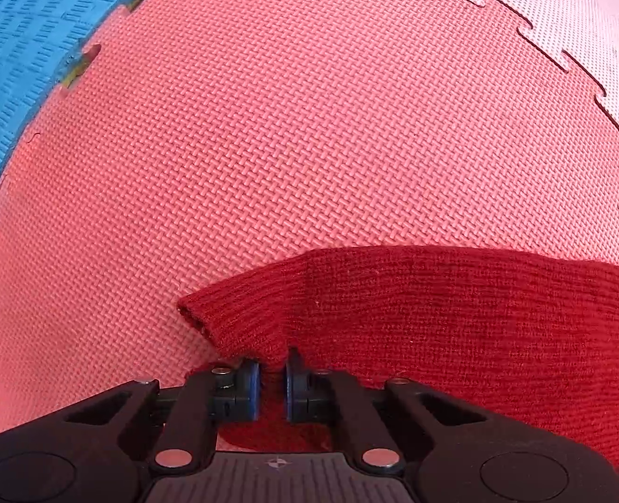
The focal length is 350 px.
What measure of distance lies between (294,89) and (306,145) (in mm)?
33

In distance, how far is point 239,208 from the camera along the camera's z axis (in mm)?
168

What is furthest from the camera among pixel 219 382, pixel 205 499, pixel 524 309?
pixel 524 309

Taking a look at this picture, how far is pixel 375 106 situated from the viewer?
17.3cm

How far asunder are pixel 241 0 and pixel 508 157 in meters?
0.18

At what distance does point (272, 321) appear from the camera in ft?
0.47

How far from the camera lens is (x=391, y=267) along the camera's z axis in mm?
157

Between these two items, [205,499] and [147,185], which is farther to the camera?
[147,185]

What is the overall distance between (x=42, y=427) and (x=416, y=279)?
5.88 inches

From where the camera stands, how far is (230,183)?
0.555 ft

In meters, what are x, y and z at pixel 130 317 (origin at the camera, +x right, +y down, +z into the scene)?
(-0.093, 0.034, 0.164)

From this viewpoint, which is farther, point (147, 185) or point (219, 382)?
point (147, 185)

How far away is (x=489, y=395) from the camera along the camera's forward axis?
14.4cm

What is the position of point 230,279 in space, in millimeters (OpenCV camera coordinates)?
(-35, 12, 151)

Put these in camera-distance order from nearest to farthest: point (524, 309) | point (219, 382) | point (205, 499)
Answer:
point (205, 499) < point (219, 382) < point (524, 309)

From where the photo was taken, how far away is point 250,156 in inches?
6.68

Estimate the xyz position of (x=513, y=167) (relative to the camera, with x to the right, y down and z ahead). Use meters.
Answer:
(0.117, -0.049, 0.172)

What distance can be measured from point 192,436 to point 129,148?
6.33 inches

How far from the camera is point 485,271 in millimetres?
160

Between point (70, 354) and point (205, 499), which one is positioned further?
point (70, 354)

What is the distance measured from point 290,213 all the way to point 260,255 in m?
0.03

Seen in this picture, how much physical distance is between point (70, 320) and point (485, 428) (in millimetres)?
201

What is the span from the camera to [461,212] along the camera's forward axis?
170 mm
